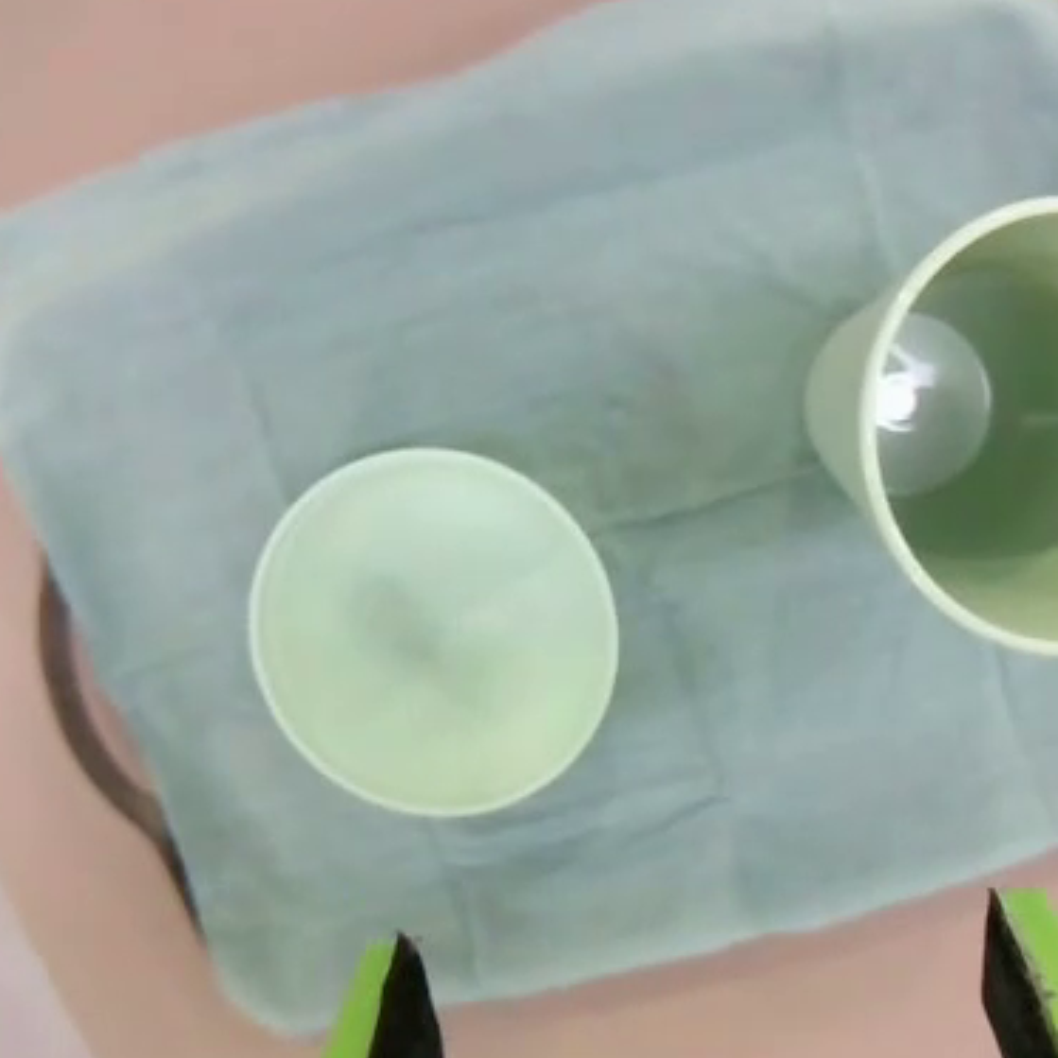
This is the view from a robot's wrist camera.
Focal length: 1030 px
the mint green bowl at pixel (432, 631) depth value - 330 mm.
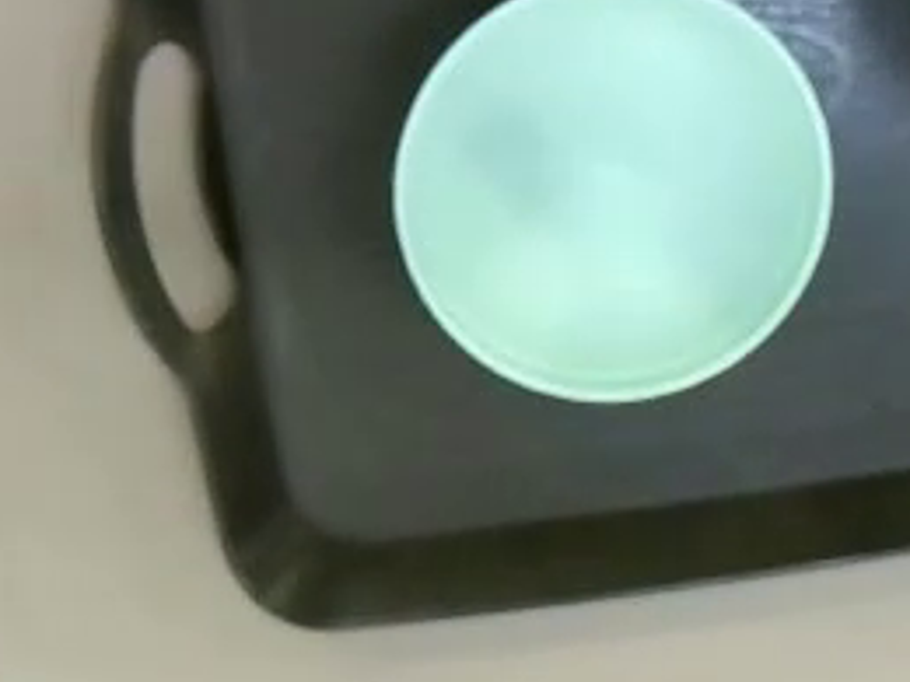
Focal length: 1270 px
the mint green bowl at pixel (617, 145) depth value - 365 mm.
